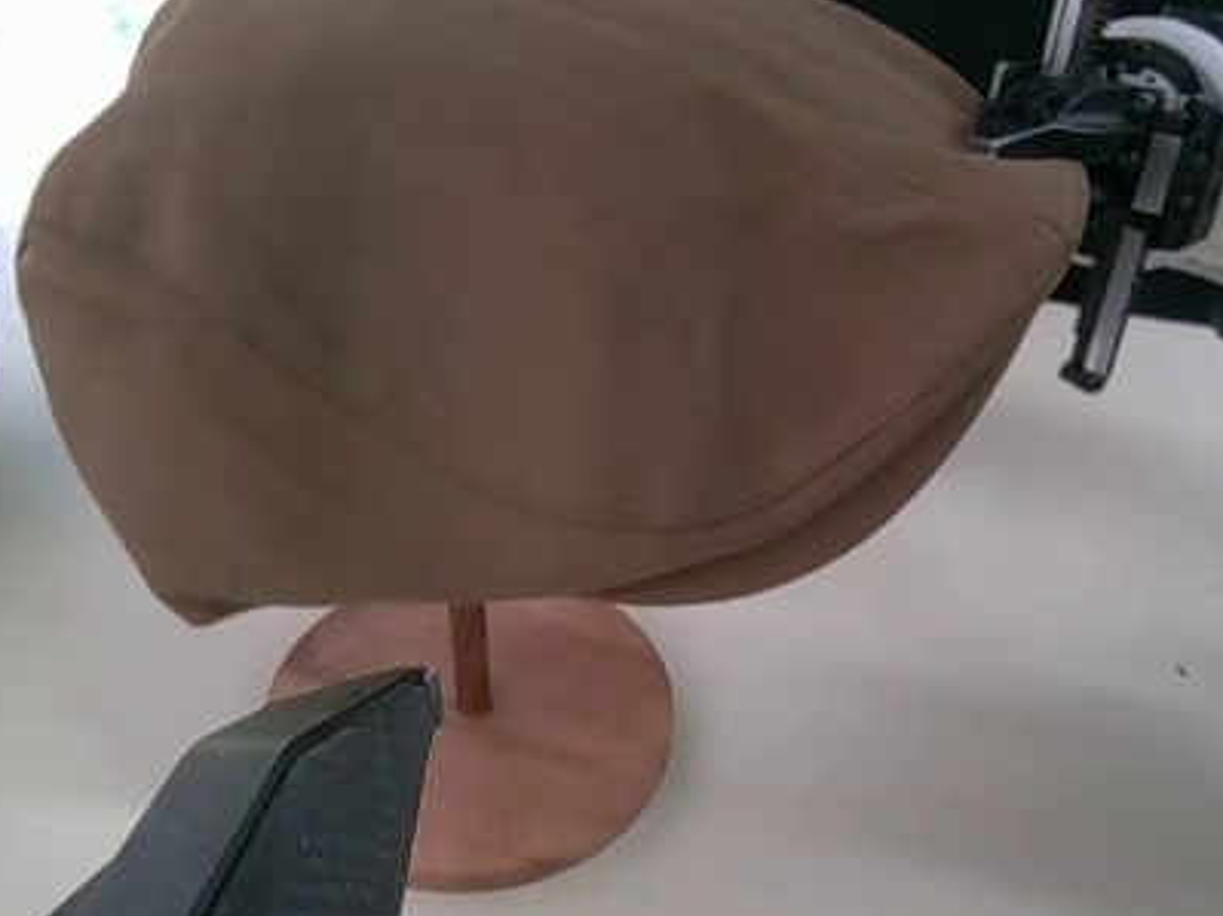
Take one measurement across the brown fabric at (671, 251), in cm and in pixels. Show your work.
Physical size ~ 19.9 cm
Opposite edges: (19, 280), (1076, 234)
Size in the image = sqrt((1076 - 19)**2 + (280 - 234)**2) = 1058 px
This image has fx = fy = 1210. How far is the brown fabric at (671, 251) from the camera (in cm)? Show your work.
Depth = focal length * physical size / size in the image = 1210 * 19.9 / 1058 = 22.8 cm
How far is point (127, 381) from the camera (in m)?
0.222
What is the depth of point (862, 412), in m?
0.228
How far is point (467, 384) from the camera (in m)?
0.224
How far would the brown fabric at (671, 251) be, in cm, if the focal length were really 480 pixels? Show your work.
Depth = focal length * physical size / size in the image = 480 * 19.9 / 1058 = 9.0 cm
